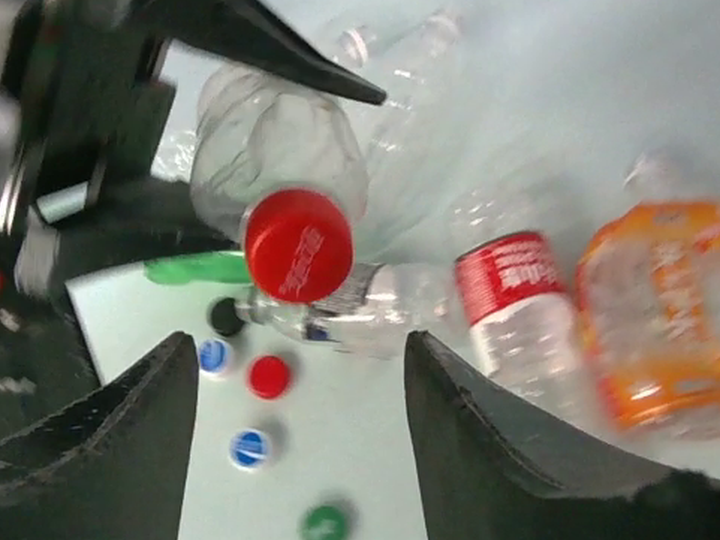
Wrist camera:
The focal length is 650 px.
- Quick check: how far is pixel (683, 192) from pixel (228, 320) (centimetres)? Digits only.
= 34.6
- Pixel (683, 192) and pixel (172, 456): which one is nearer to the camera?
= pixel (172, 456)
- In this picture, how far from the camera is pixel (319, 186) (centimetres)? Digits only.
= 19.8
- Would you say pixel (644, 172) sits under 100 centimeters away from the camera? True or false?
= true
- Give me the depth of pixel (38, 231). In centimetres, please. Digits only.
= 18.0
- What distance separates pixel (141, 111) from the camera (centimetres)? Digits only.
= 22.9
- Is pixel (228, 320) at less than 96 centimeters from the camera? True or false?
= true
